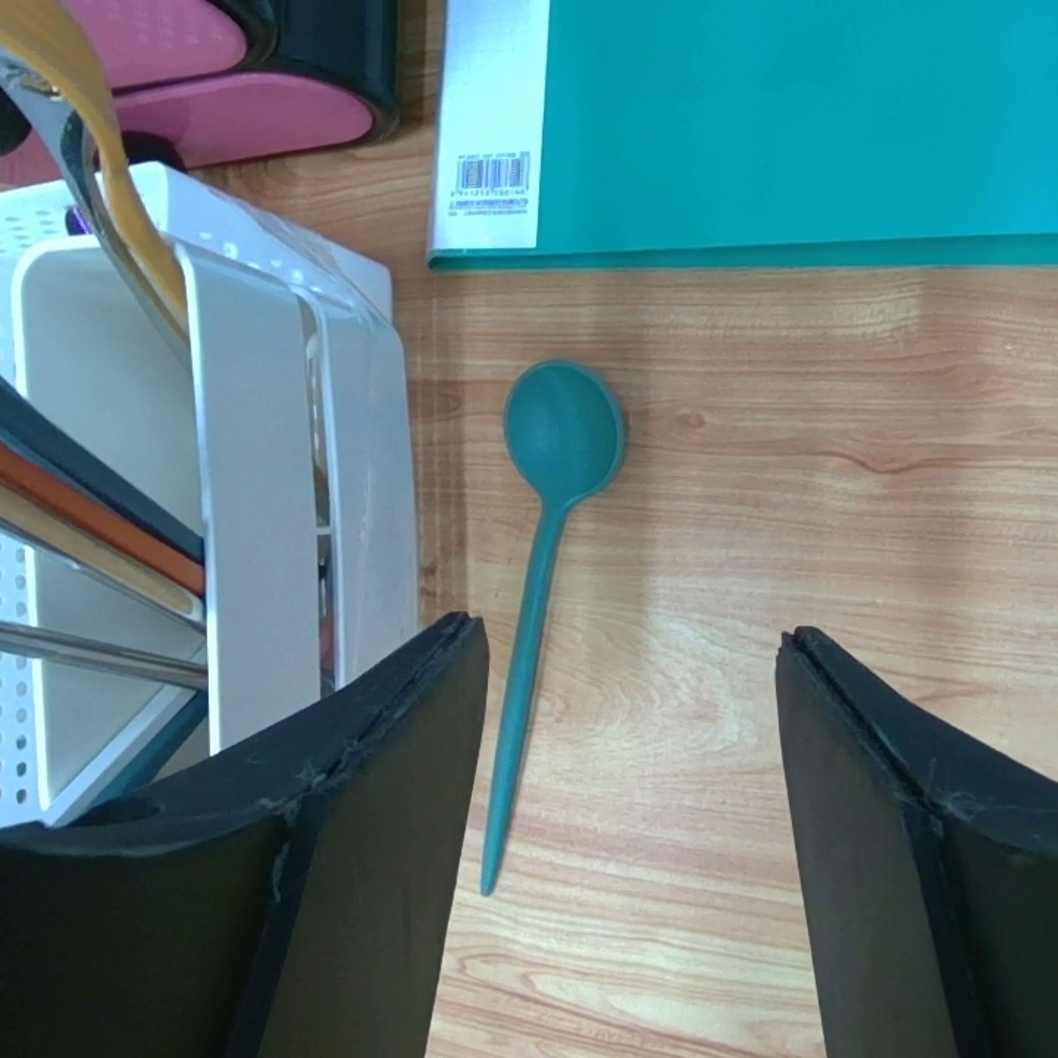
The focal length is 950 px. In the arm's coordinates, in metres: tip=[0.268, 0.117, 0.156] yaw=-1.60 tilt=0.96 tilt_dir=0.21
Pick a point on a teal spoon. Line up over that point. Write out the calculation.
Teal spoon: at (562, 401)
Going straight down, the gripper lands at: (793, 600)
Offset right in the picture ≈ -0.069 m
Offset up in the picture ≈ 0.062 m
Picture right, in the arm's axes = (cos(yaw), sin(yaw)) = (cos(-1.60), sin(-1.60)) = (-0.029, -1.000)
Picture up, in the arm's axes = (-sin(yaw), cos(yaw)) = (1.000, -0.029)
Move = offset right * picture right + offset up * picture up = -0.069 * (-0.029, -1.000) + 0.062 * (1.000, -0.029) = (0.064, 0.067) m
Goal = tip + move = (0.268, 0.117) + (0.064, 0.067) = (0.332, 0.184) m
Distance to move = sqrt(0.064^2 + 0.067^2) = 0.093 m
Lined up already (within 0.02 m)? 0.093 >= 0.02, so no
